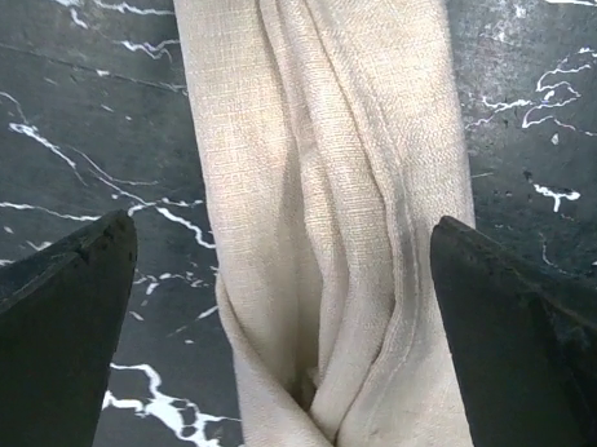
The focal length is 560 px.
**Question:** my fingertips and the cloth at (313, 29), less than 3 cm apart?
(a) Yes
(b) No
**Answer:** (b)

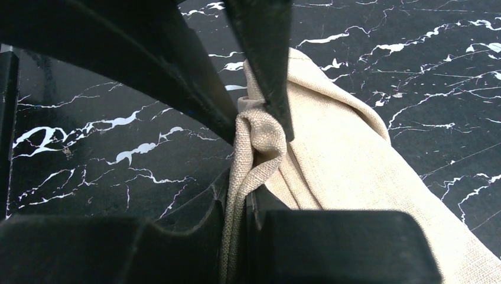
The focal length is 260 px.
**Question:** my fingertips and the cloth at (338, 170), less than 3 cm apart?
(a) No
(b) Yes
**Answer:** (a)

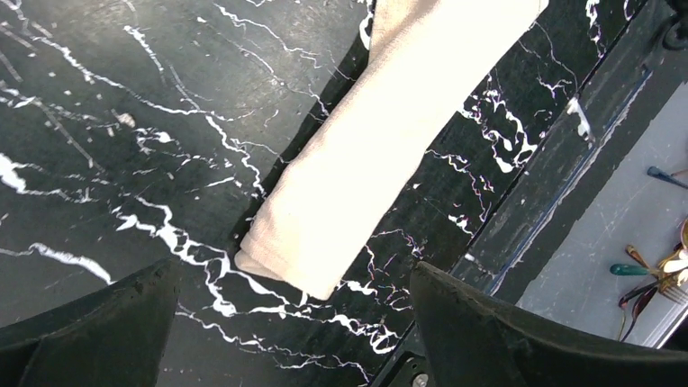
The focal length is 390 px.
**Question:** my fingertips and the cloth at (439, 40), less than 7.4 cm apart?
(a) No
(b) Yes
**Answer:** (a)

